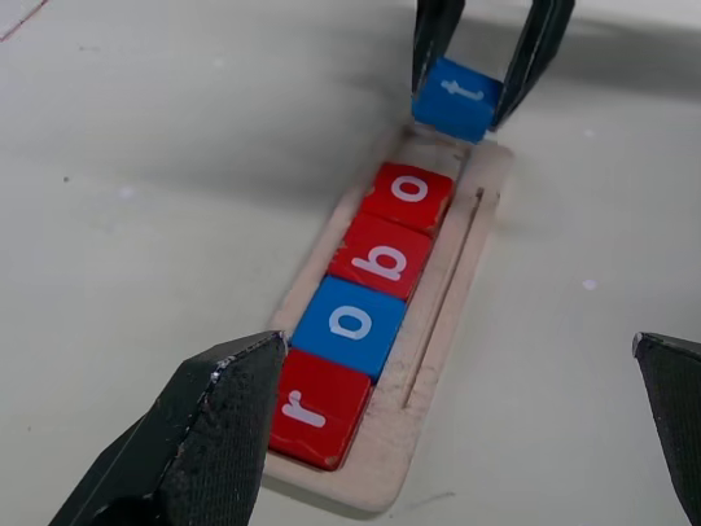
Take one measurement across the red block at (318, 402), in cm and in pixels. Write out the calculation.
Actual span ≈ 3.0 cm
Opposite edges: (297, 459), (333, 363)
Apparent span = √((333 − 297)² + (459 − 363)²) = 103 px
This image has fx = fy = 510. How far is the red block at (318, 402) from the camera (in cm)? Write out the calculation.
Distance = focal length × actual span / apparent span = 510 × 3.0 / 103 = 14.9 cm
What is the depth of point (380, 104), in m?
0.228
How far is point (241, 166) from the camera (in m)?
0.200
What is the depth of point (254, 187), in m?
0.195
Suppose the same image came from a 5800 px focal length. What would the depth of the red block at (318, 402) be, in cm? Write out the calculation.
Distance = focal length × actual span / apparent span = 5800 × 3.0 / 103 = 168.9 cm
